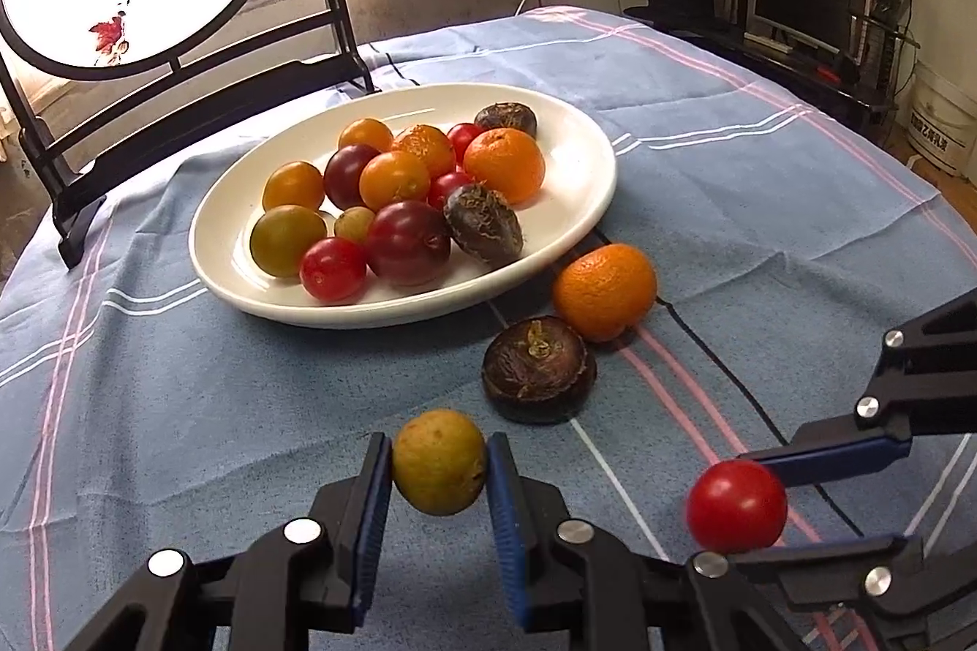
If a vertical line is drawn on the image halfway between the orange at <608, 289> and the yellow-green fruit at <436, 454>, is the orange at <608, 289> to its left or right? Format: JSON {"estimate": "right"}
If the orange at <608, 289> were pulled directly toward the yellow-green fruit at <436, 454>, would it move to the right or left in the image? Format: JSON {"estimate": "left"}
